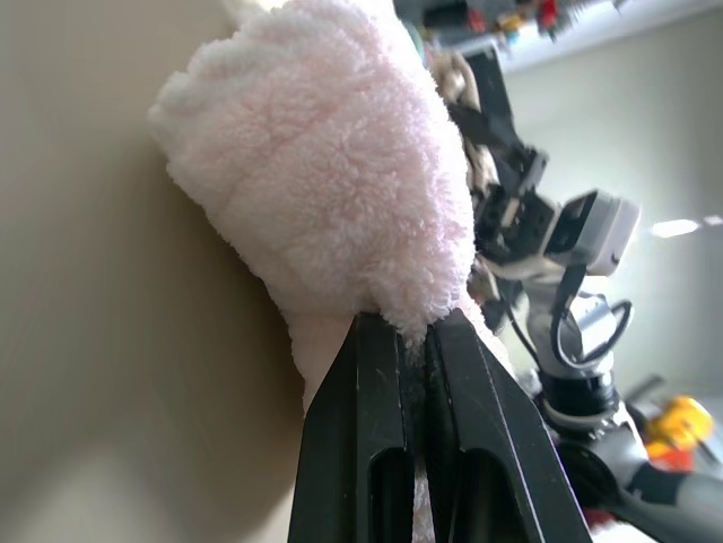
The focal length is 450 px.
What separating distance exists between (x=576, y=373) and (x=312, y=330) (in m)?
0.335

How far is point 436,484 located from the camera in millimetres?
68

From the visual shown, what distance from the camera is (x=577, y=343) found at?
34.4cm

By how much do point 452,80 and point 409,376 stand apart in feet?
1.355

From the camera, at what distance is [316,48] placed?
0.075 meters

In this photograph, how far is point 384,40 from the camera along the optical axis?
0.254 ft

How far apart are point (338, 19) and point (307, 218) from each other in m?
0.035

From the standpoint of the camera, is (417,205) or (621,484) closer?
(417,205)

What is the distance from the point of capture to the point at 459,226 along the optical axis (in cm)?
8.0

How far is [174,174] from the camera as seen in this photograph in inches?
3.26

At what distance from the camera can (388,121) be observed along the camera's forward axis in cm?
7.4

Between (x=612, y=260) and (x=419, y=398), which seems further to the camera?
(x=612, y=260)

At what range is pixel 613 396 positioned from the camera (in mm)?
380

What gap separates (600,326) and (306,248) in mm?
332

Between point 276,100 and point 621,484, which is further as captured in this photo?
point 621,484

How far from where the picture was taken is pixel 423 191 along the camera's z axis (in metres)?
0.076

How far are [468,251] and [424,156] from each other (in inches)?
0.75

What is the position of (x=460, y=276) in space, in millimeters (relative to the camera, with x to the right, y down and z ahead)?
(18, 1, 79)

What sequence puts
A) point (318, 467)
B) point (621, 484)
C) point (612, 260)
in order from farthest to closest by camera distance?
1. point (621, 484)
2. point (612, 260)
3. point (318, 467)

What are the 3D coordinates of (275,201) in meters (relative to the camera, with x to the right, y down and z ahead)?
(-0.015, -0.012, 0.077)

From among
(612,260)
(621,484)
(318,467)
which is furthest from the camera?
(621,484)

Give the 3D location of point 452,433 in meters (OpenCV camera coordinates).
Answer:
(0.013, 0.023, 0.064)

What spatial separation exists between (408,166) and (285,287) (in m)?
0.033
